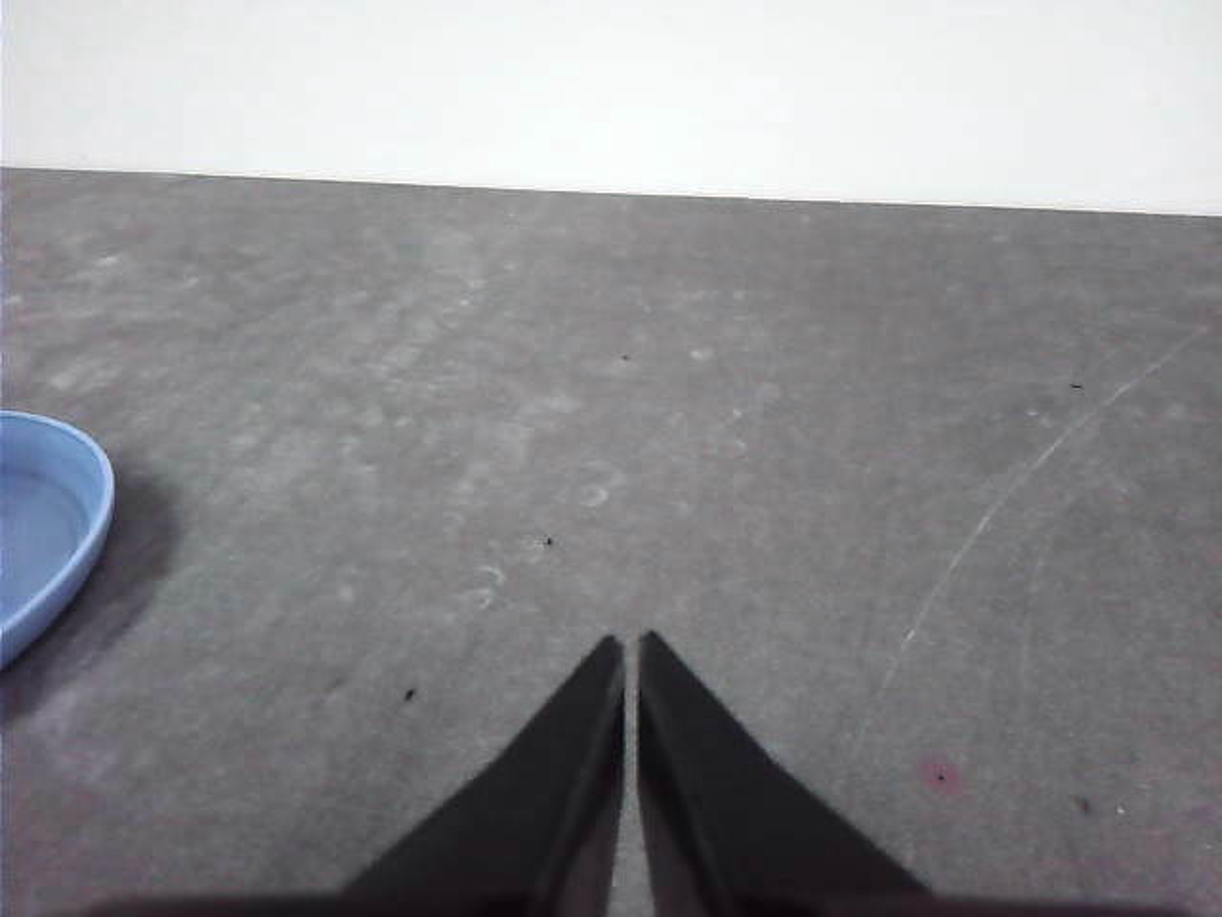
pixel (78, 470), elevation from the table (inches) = 0.7
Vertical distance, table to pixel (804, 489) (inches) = 0.0
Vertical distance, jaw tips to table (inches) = 4.7
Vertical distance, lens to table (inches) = 8.3
